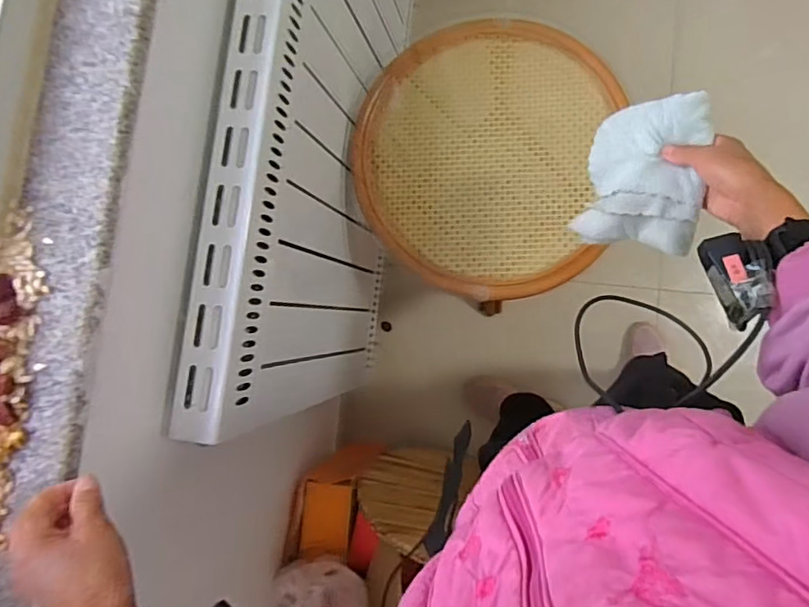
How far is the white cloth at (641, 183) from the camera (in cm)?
59.0
